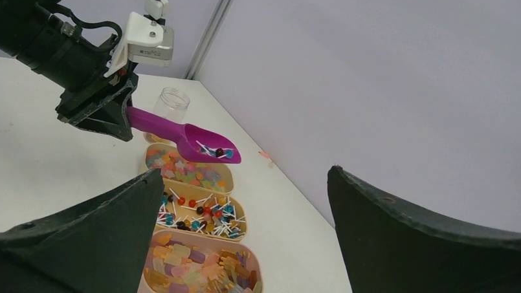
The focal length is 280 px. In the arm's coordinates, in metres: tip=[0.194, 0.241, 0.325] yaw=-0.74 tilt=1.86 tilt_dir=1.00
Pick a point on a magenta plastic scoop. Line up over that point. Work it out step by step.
Magenta plastic scoop: at (184, 134)
Where the gripper would land: below the image
Error right in the image ≈ -0.026 m
Error up in the image ≈ 0.235 m
Image right, in the arm's axes = (cos(yaw), sin(yaw)) = (cos(-0.74), sin(-0.74)) = (0.738, -0.674)
Image up, in the arm's axes = (-sin(yaw), cos(yaw)) = (0.674, 0.738)
Move = error right × image right + error up × image up = -0.026 × (0.738, -0.674) + 0.235 × (0.674, 0.738) = (0.139, 0.191) m
New position = tip + move = (0.194, 0.241) + (0.139, 0.191) = (0.333, 0.432) m
Distance to move = √(0.139² + 0.191²) = 0.236 m
Already lined up (within 0.02 m)? 0.236 ≥ 0.02, so no
